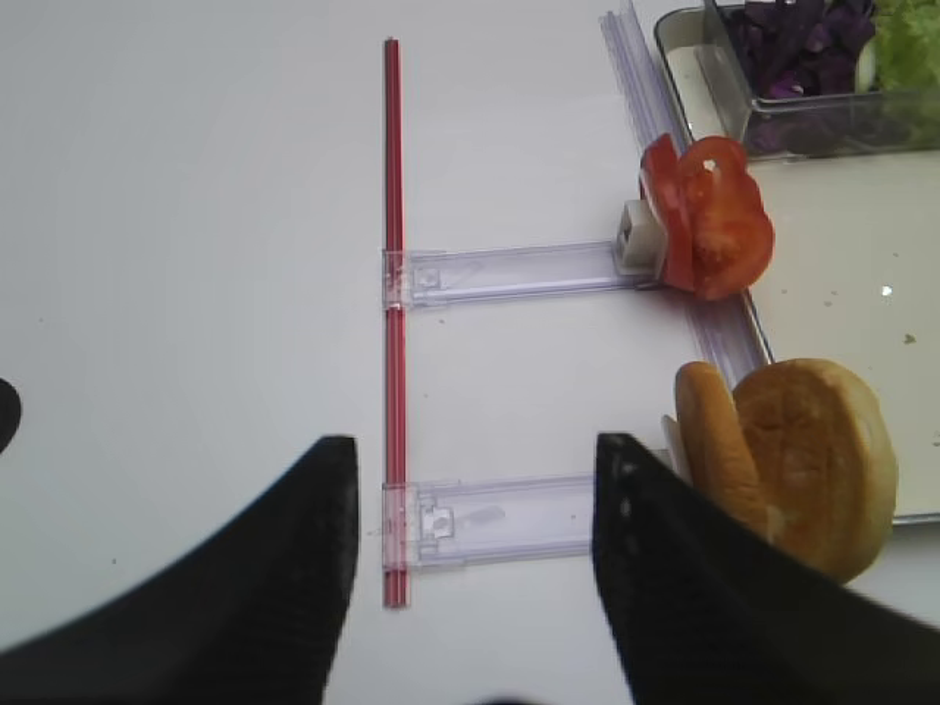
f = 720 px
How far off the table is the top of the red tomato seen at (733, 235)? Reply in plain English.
Measured up from the table, the highest point of the red tomato seen at (733, 235) is at 5.5 centimetres.

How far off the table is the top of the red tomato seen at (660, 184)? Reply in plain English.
Measured up from the table, the highest point of the red tomato seen at (660, 184) is at 5.7 centimetres.

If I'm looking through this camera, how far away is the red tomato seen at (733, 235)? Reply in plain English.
Seen from the camera, the red tomato seen at (733, 235) lies at a depth of 36.3 centimetres.

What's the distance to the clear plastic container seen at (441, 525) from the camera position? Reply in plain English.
As far as I can tell, the clear plastic container seen at (441, 525) is 33.2 centimetres from the camera.

